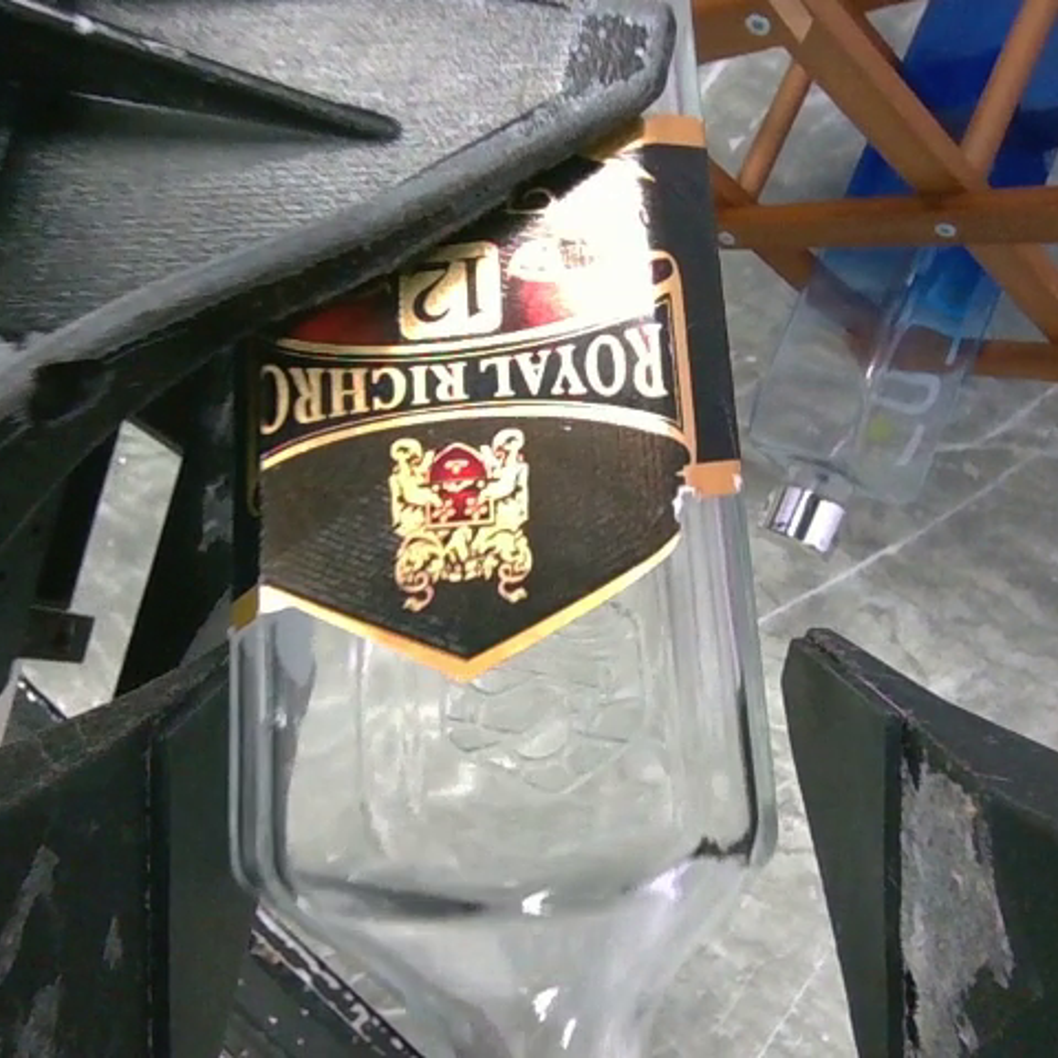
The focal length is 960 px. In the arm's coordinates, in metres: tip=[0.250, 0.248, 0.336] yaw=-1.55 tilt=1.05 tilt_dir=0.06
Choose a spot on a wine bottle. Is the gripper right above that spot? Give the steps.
Wine bottle: at (494, 585)
Going straight down, the gripper lands at: (544, 644)
Gap right in the image: about 0.000 m
Gap up in the image: about 0.004 m
Image right, in the arm's axes = (cos(yaw), sin(yaw)) = (cos(-1.55), sin(-1.55)) = (0.021, -1.000)
Image up, in the arm's axes = (-sin(yaw), cos(yaw)) = (1.000, 0.021)
Move = gap right * image right + gap up * image up = 0.000 * (0.021, -1.000) + 0.004 * (1.000, 0.021) = (0.004, 0.000) m
Goal = tip + move = (0.250, 0.248) + (0.004, 0.000) = (0.254, 0.248) m
Length of the move = sqrt(0.004^2 + 0.000^2) = 0.004 m
Lined up (within 0.02 m)? 0.004 < 0.02, so yes
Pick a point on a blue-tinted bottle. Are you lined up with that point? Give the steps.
Blue-tinted bottle: at (876, 386)
Going straight down, the gripper lands at: (544, 644)
Gap right in the image: about 0.116 m
Gap up in the image: about 0.127 m
Image right, in the arm's axes = (cos(yaw), sin(yaw)) = (cos(-1.55), sin(-1.55)) = (0.021, -1.000)
Image up, in the arm's axes = (-sin(yaw), cos(yaw)) = (1.000, 0.021)
Move = gap right * image right + gap up * image up = 0.116 * (0.021, -1.000) + 0.127 * (1.000, 0.021) = (0.129, -0.113) m
Goal = tip + move = (0.250, 0.248) + (0.129, -0.113) = (0.379, 0.135) m
Length of the move = sqrt(0.129^2 + (-0.113)^2) = 0.171 m
Lined up (within 0.02 m)? 0.171 >= 0.02, so no
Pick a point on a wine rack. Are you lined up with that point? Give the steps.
Wine rack: at (1041, 212)
Going straight down, the gripper lands at: (544, 644)
Gap right in the image: about 0.141 m
Gap up in the image: about 0.141 m
Image right, in the arm's axes = (cos(yaw), sin(yaw)) = (cos(-1.55), sin(-1.55)) = (0.021, -1.000)
Image up, in the arm's axes = (-sin(yaw), cos(yaw)) = (1.000, 0.021)
Move = gap right * image right + gap up * image up = 0.141 * (0.021, -1.000) + 0.141 * (1.000, 0.021) = (0.144, -0.138) m
Goal = tip + move = (0.250, 0.248) + (0.144, -0.138) = (0.394, 0.110) m
Length of the move = sqrt(0.144^2 + (-0.138)^2) = 0.199 m
Lined up (within 0.02 m)? 0.199 >= 0.02, so no
